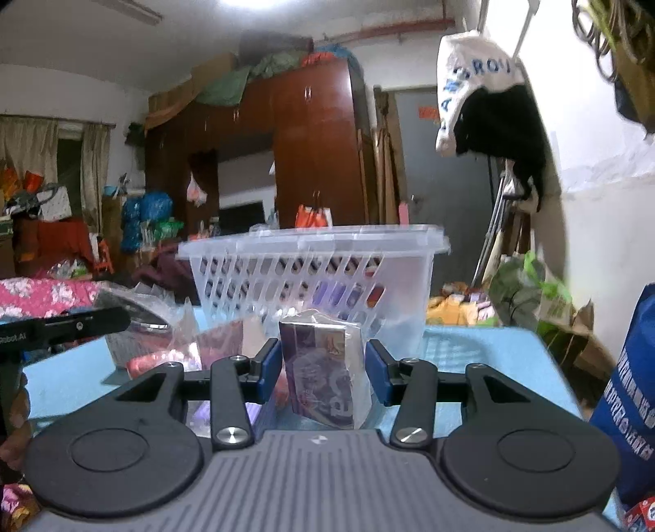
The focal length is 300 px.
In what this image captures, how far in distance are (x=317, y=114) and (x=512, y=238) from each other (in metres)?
1.861

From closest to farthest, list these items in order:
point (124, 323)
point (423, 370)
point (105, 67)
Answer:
point (423, 370), point (124, 323), point (105, 67)

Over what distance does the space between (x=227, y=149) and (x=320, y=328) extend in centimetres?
329.0

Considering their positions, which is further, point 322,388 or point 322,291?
point 322,291

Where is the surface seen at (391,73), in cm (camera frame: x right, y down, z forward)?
(67.5, -202.7, 254.7)

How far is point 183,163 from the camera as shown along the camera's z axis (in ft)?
9.832

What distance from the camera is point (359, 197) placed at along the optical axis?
2.388 meters

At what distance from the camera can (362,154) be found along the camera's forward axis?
235.5cm

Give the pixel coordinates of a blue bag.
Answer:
[631, 400]

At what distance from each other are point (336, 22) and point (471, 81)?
253.3 cm

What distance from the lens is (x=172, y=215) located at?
3.128 meters

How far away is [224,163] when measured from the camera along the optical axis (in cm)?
331.1

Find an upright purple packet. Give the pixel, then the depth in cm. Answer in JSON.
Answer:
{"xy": [322, 369], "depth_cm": 13.9}

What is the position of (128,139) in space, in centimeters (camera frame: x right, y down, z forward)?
(-264.5, -181.0, 318.9)

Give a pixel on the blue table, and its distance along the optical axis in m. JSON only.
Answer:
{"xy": [490, 355], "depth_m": 0.276}

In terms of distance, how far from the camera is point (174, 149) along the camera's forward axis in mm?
3014

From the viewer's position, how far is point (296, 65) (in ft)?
7.711

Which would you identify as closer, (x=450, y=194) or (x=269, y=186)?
(x=450, y=194)

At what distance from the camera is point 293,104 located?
2.423m

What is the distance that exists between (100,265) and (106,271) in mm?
134
